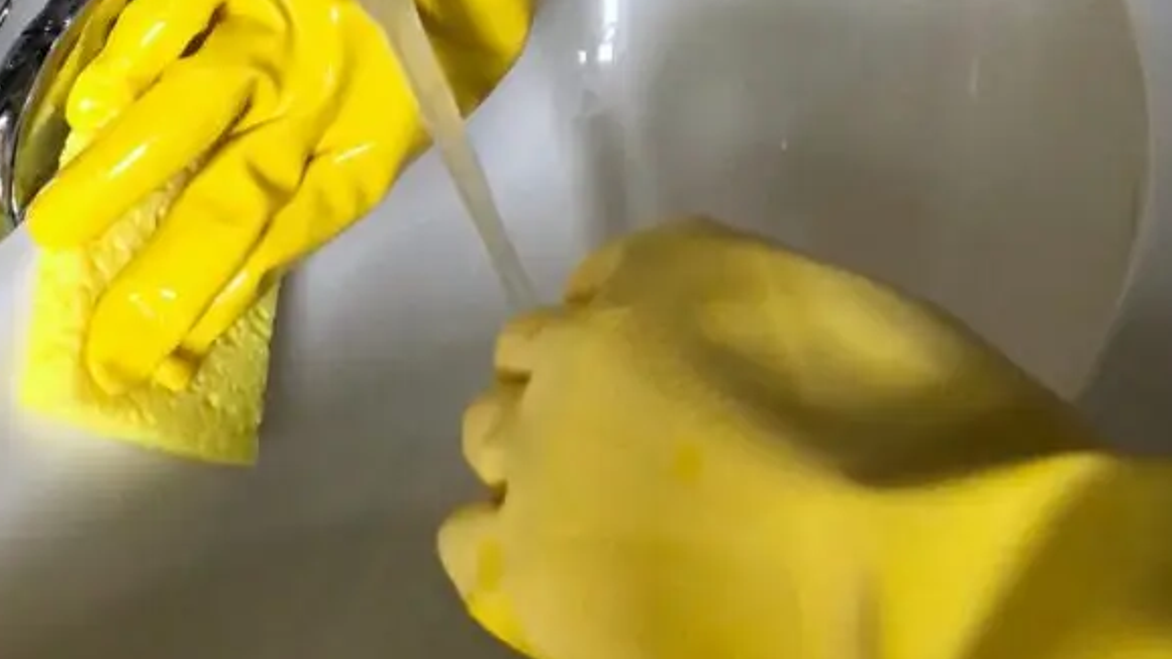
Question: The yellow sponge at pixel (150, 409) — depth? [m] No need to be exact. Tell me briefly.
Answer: The z-distance from the camera to the yellow sponge at pixel (150, 409) is 0.75 m.

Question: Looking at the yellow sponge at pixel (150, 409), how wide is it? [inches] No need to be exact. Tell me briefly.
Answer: The physical width of the yellow sponge at pixel (150, 409) comes out to 3 in.

